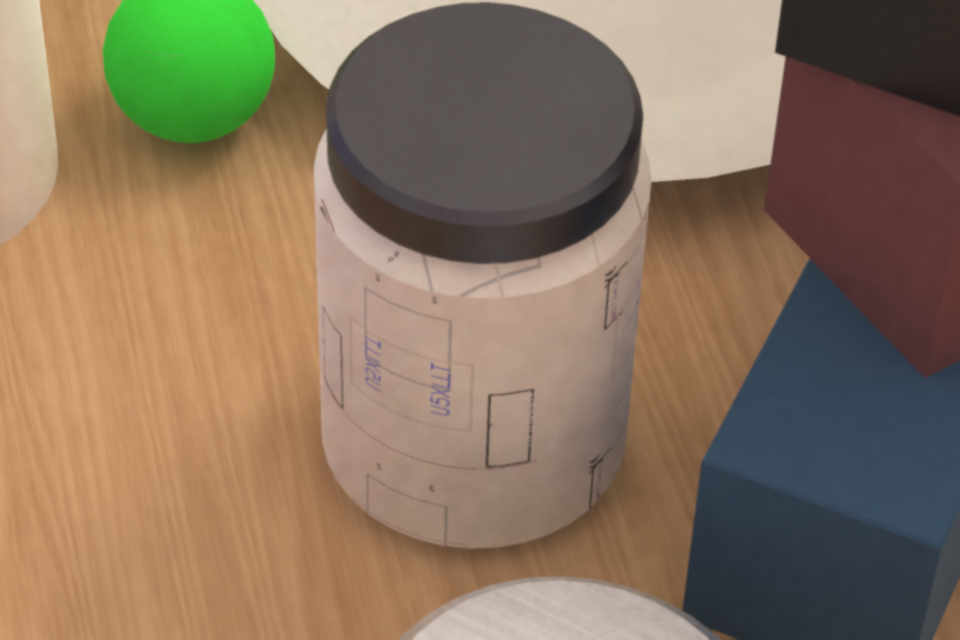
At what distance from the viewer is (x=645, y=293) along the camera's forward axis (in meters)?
0.697

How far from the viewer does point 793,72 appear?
603mm

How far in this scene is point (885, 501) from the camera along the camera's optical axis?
0.585 meters

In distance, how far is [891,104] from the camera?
1.900ft

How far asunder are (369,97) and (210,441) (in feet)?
0.379

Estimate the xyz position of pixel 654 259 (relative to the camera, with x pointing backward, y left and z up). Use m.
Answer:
(-0.705, -0.043, 0.015)

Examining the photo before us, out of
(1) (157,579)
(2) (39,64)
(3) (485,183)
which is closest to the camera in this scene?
(3) (485,183)

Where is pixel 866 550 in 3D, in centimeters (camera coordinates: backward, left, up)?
(-58.8, -7.9, -4.7)

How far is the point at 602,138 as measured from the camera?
577 millimetres

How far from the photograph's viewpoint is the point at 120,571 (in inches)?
25.15

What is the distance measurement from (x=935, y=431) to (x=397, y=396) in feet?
0.369

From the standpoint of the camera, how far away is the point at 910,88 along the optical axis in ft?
1.893

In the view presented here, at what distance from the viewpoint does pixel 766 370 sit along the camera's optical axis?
60.7cm

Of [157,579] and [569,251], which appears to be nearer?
[569,251]

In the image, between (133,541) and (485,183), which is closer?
(485,183)

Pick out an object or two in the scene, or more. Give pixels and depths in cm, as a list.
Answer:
- jar [479,272]: 57.5 cm

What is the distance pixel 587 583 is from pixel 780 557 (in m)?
0.041

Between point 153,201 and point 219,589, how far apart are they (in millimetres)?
120
